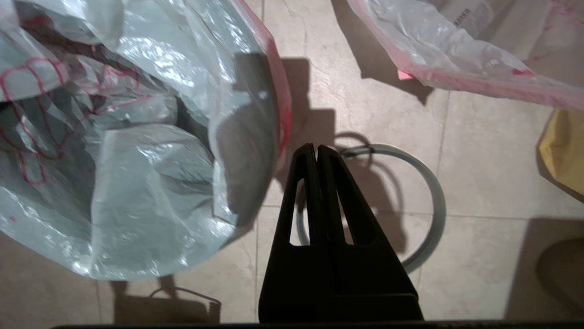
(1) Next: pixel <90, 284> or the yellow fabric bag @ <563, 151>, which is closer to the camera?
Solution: The yellow fabric bag @ <563, 151>.
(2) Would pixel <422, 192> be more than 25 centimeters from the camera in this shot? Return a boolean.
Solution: True
